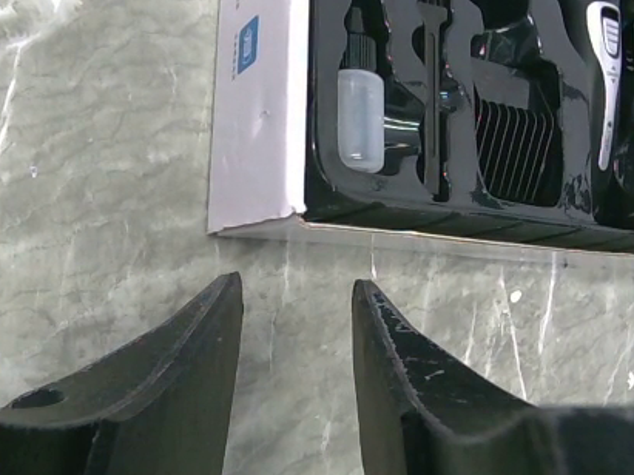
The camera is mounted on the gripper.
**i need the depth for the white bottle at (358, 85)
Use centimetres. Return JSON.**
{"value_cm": 18.9}

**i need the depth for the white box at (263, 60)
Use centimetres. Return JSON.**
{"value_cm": 18.1}

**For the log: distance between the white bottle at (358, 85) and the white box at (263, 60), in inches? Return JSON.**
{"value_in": 1.2}

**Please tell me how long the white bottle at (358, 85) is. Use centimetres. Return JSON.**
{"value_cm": 3.2}

